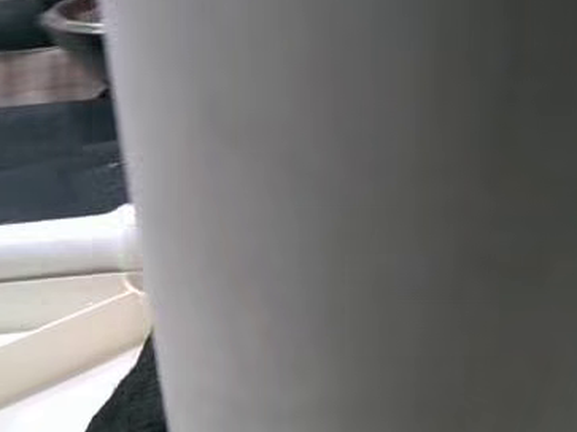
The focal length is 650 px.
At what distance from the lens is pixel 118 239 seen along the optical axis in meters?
0.362

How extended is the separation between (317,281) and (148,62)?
2.3 cm

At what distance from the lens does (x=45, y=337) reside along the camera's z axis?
324mm

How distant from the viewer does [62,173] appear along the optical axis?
59.8 centimetres

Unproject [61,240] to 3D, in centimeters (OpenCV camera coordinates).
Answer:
(-12.4, 1.4, 35.5)

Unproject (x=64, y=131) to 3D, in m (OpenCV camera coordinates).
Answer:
(-0.240, -0.091, 0.695)

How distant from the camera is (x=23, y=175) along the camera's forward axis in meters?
0.600

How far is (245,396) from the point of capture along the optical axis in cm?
6.2

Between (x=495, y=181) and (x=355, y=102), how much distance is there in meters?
0.012

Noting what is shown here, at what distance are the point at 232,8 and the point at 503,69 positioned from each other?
20 millimetres

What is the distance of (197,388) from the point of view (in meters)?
0.066

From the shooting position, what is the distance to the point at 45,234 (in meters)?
0.357

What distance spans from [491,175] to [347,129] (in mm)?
11

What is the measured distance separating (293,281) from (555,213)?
22 millimetres

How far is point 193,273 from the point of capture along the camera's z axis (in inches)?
2.37

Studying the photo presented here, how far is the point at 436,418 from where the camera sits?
0.187ft

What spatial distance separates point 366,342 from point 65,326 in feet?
0.989

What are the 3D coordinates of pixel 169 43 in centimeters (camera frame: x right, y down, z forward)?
(-1.0, -1.4, 5.2)
